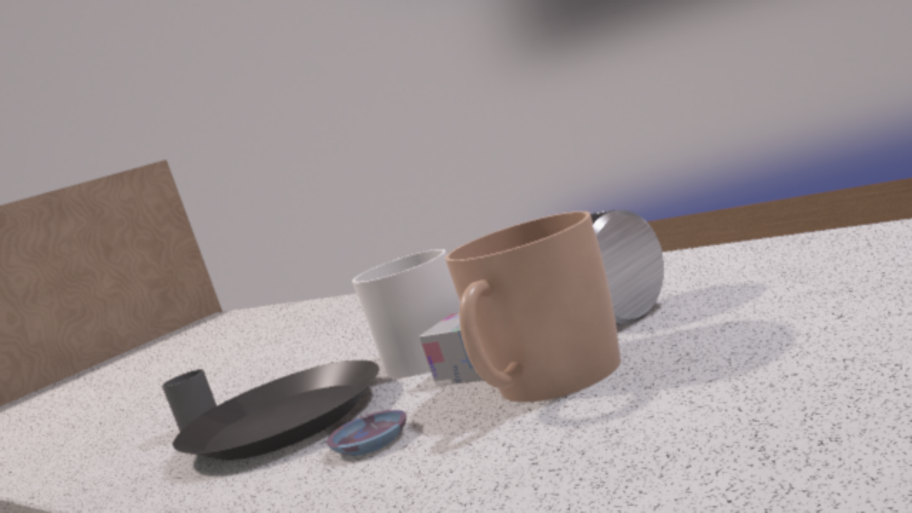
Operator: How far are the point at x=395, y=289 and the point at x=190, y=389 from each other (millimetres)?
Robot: 195 mm
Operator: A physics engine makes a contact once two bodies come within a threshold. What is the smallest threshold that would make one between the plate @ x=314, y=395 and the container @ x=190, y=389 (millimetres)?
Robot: 7 mm
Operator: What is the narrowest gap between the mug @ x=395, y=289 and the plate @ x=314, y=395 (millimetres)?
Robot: 10 mm
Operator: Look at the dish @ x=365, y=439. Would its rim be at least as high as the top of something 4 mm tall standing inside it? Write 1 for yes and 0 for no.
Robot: 1
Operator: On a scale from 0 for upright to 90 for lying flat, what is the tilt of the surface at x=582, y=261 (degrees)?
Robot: 1 degree
